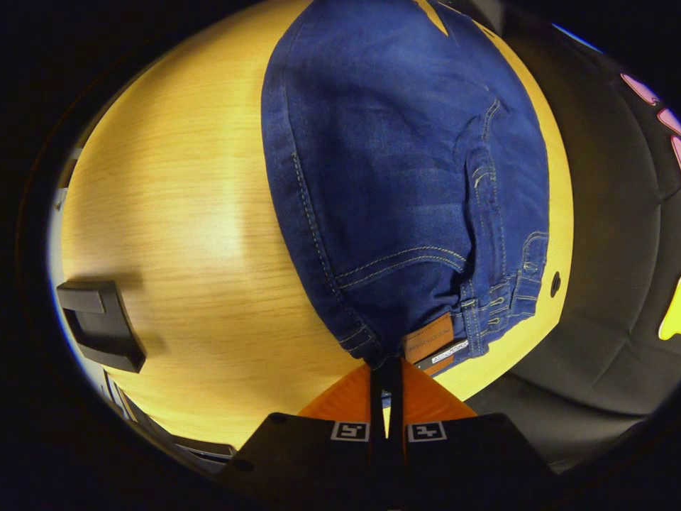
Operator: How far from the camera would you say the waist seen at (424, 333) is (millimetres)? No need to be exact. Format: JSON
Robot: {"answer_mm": 135}
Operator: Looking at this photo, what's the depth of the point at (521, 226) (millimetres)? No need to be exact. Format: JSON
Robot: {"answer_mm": 179}
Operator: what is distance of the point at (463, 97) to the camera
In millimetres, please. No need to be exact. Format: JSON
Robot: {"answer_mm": 124}
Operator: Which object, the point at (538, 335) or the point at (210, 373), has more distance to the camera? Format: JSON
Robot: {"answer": "point at (538, 335)"}
